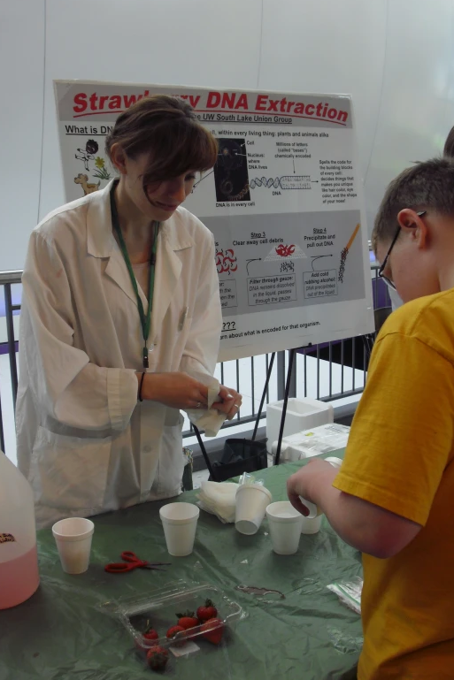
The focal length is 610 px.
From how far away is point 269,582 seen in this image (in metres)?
1.33

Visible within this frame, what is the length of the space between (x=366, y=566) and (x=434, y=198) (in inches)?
24.2

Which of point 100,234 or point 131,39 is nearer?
point 100,234

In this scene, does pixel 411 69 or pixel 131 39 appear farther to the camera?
pixel 411 69

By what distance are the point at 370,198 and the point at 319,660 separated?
8.20 metres

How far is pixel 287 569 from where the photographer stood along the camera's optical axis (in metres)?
1.39

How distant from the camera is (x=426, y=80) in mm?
8389

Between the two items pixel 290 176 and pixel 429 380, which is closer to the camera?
pixel 429 380

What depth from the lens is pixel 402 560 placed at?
0.94 metres

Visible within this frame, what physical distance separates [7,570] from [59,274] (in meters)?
0.75

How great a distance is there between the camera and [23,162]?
16.8ft

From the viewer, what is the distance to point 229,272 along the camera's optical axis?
8.38 feet

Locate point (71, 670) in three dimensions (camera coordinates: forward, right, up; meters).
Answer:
(1.06, -0.27, -0.57)

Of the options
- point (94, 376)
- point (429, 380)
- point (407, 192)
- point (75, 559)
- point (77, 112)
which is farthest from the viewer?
point (77, 112)

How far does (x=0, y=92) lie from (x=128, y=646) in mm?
4634

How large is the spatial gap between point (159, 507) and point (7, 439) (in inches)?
110

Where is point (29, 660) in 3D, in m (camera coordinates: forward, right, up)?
(1.08, -0.35, -0.57)

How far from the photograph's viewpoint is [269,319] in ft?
8.71

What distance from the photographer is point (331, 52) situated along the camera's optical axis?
6.89 m

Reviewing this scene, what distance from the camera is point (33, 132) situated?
4996mm

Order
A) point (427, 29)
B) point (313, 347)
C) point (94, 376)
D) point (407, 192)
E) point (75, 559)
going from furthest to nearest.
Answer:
point (427, 29) → point (313, 347) → point (94, 376) → point (75, 559) → point (407, 192)

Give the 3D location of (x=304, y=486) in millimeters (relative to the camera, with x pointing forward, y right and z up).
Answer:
(1059, 135, -255)

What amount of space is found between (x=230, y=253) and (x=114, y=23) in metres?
3.42
